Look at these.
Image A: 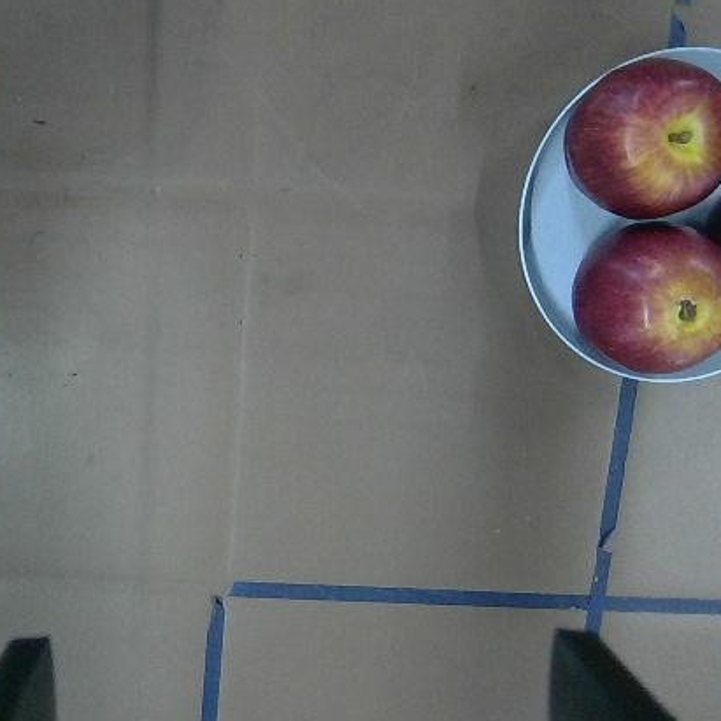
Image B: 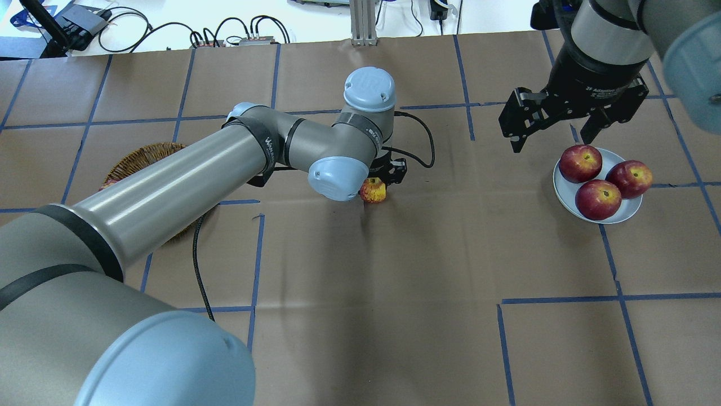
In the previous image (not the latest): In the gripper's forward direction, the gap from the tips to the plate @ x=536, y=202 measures 30.8 centimeters.
